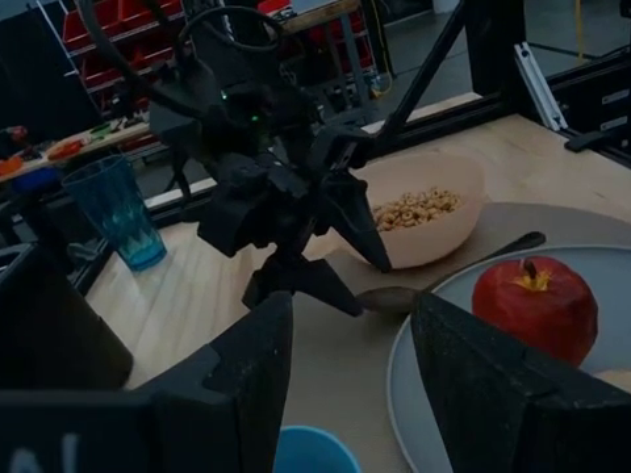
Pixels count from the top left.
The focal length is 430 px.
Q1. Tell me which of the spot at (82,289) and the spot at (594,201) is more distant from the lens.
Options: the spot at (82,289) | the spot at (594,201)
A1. the spot at (82,289)

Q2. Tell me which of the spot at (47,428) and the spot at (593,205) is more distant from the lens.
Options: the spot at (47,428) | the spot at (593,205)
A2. the spot at (593,205)

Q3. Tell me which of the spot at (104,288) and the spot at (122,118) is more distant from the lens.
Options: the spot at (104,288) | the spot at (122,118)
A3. the spot at (122,118)

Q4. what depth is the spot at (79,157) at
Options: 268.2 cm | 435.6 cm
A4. 268.2 cm

